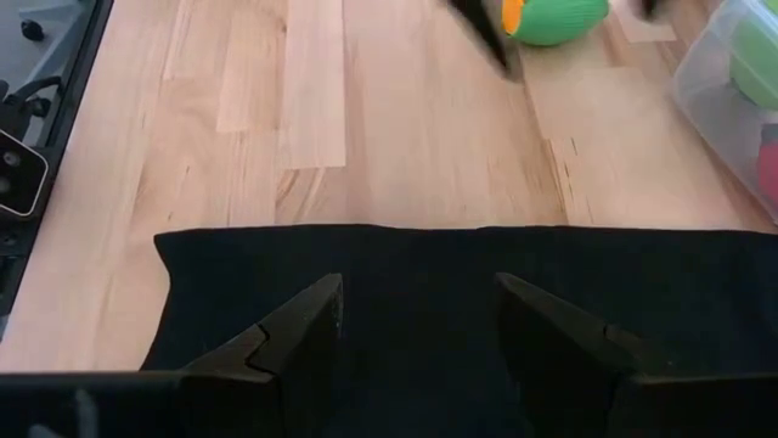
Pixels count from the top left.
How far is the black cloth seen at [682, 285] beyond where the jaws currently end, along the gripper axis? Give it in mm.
103 mm.
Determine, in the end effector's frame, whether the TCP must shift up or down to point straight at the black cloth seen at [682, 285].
Down.
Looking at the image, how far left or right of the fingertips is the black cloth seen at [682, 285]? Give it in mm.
160 mm right.
